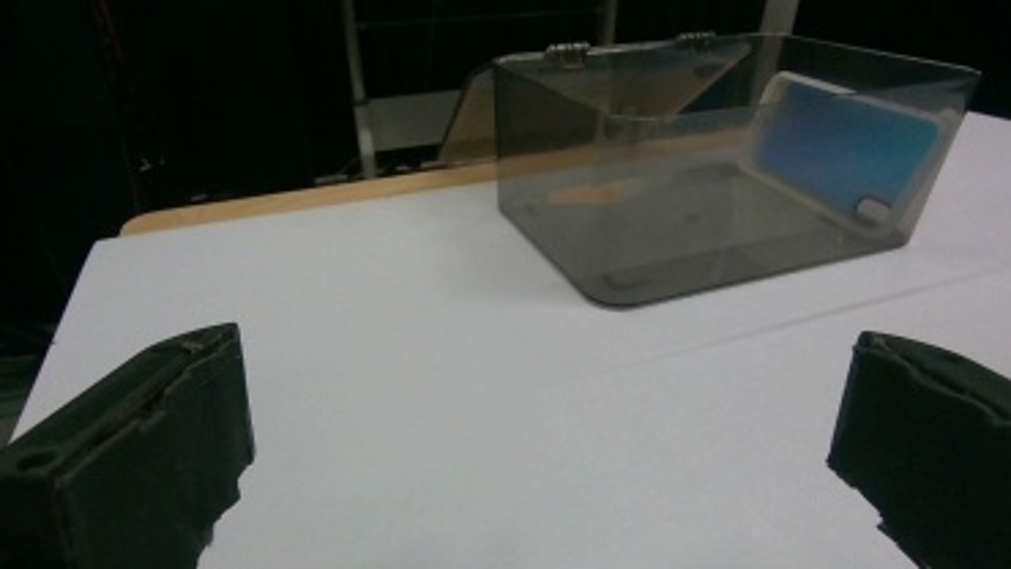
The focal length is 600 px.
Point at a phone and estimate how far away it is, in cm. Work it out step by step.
Location: (845, 146)
Opposite edges: (823, 212), (861, 98)
Apparent size = √((861 − 823)² + (212 − 98)²) = 120 px
Actual size ≈ 5.9 cm
Distance = focal length × actual size ÷ apparent size = 600 × 5.9 ÷ 120 = 29.5 cm
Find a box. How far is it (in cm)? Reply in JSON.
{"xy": [722, 160], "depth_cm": 27.9}
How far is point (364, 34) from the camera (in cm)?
159.7
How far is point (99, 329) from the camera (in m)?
0.311
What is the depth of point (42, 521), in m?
0.052
